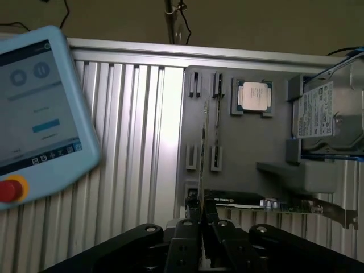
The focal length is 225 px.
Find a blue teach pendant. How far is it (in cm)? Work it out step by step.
Pixel: (33, 113)
Edge pixels: (50, 26), (50, 194)
Span in the image = 194 - 26 = 168 px
True span: about 23.3 cm
Depth = focal length * true span / span in the image = 225 * 23.3 / 168 = 31.2 cm
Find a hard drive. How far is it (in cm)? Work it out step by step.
Pixel: (321, 111)
Edge pixels: (328, 69), (328, 157)
Span in the image = 157 - 69 = 88 px
True span: about 10.3 cm
Depth = focal length * true span / span in the image = 225 * 10.3 / 88 = 26.3 cm
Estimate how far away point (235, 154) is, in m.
0.337
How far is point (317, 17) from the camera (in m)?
1.258
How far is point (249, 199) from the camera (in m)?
0.266
